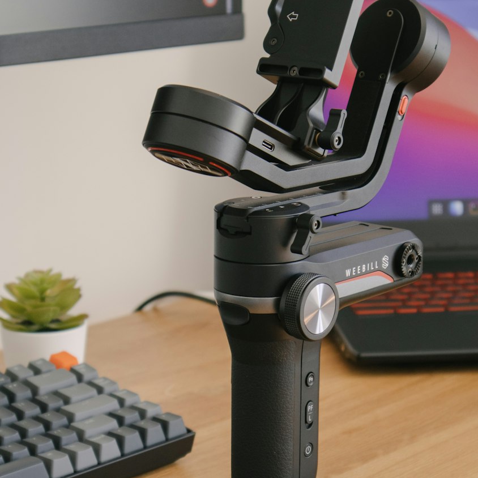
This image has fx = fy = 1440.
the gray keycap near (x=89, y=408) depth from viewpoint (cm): 88.5
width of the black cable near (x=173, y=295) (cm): 0.4
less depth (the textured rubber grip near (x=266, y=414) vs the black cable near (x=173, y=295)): textured rubber grip
